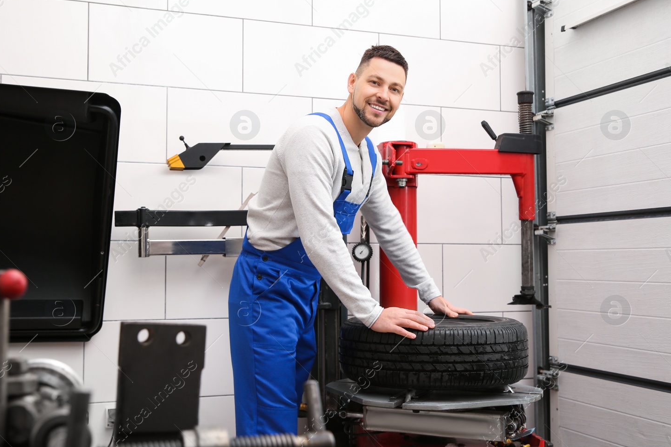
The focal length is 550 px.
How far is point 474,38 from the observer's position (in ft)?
9.37

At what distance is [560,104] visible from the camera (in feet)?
9.28

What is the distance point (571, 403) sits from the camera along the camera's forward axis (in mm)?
2732

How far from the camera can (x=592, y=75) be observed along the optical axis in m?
2.63

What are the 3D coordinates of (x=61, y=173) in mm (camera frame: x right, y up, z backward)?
(-1038, 191, -2107)

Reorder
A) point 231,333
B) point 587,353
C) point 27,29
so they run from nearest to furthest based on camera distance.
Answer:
point 231,333 → point 27,29 → point 587,353

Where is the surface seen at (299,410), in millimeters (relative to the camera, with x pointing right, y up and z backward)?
(-151, -796, -2364)

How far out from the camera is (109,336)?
2269 millimetres

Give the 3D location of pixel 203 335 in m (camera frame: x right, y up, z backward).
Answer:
(-0.13, -0.11, -0.55)

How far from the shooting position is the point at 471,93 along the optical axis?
2.84m

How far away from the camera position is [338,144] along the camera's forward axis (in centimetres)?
181

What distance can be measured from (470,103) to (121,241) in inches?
71.1

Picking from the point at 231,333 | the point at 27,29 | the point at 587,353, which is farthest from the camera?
the point at 587,353

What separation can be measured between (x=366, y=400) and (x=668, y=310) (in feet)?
4.56

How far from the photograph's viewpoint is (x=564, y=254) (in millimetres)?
2783

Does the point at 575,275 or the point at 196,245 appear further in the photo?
the point at 575,275

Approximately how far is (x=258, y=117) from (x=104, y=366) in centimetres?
123

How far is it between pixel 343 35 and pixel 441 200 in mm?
932

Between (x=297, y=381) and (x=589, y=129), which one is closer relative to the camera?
(x=297, y=381)

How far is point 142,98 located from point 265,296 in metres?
1.10

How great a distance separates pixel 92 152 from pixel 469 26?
76.0 inches

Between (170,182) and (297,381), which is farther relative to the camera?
(170,182)

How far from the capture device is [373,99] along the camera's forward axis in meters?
1.90
